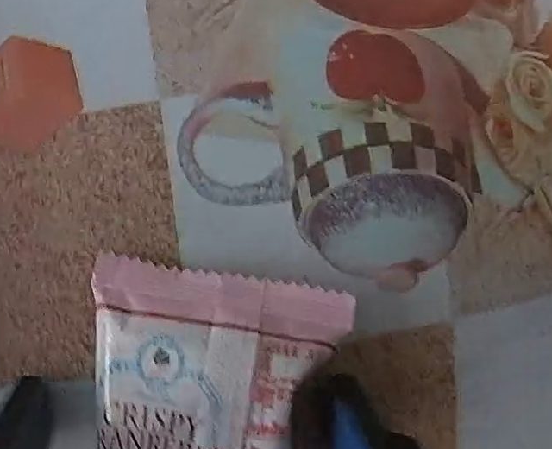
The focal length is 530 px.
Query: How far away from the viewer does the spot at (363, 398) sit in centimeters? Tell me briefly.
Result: About 10.3 cm from the camera.
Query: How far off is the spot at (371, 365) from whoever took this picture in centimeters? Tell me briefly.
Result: Roughly 11.5 cm from the viewpoint.
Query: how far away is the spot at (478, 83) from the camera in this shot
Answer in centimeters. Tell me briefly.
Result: 12.0 cm, roughly.
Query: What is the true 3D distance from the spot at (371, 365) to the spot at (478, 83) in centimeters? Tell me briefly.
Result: The distance is about 7.1 cm.
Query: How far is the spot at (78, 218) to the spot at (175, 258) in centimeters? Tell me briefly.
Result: roughly 2.2 cm
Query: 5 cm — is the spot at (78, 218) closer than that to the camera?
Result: Nope.
